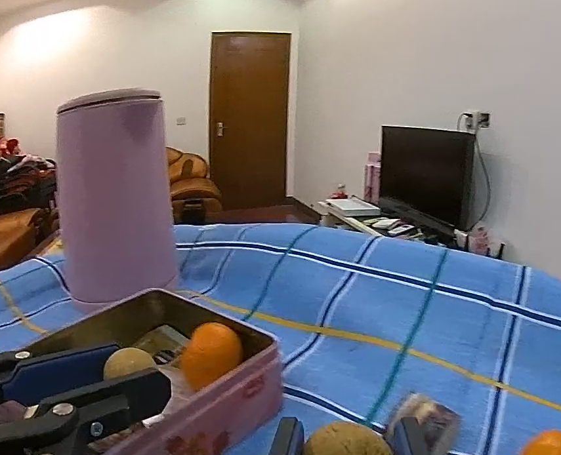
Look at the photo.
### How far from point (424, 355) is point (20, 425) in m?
approx. 0.269 metres

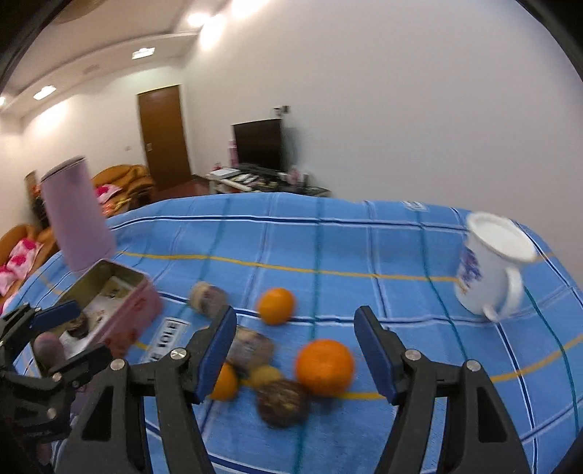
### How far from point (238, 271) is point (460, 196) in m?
approx. 1.133 metres

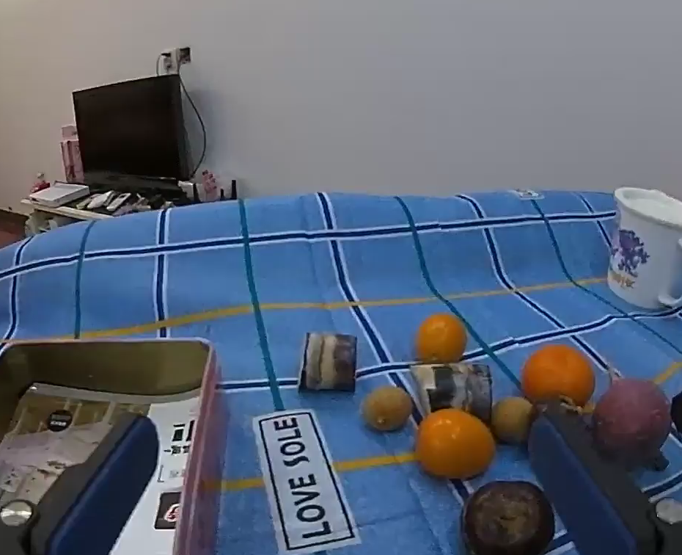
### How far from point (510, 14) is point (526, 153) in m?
approx. 0.427 metres

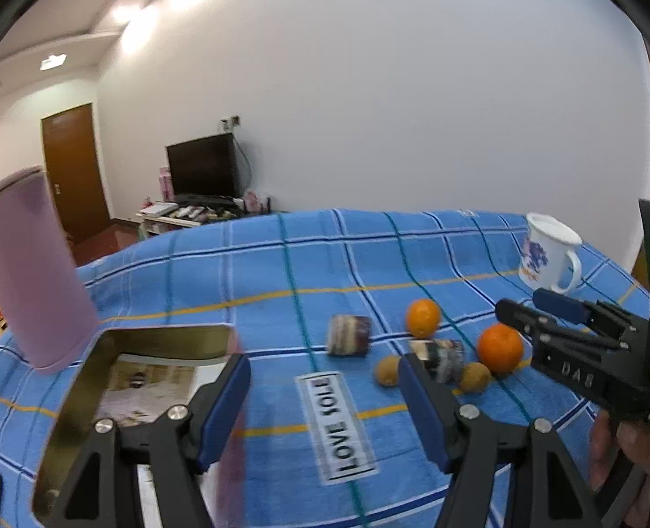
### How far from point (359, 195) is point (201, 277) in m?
approx. 1.222 metres

